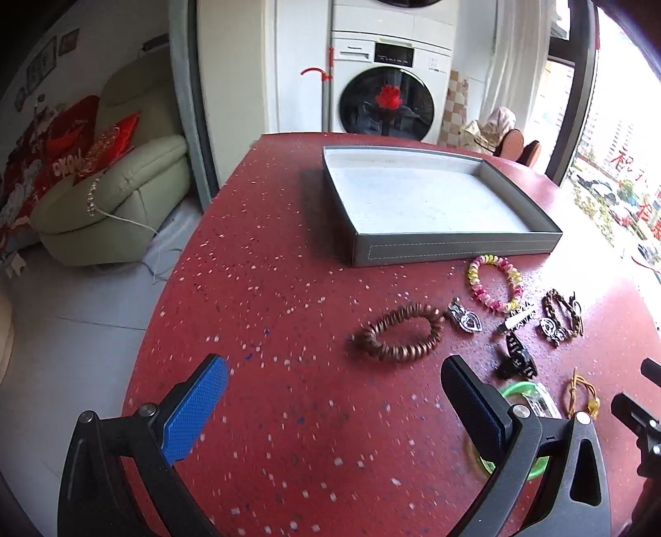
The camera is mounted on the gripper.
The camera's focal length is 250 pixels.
camera-to-pixel (474, 402) distance:
0.075 metres
distance from camera to pixel (372, 379):
0.158 metres
direct distance pixel (239, 393)–pixel (372, 379):
0.088 metres
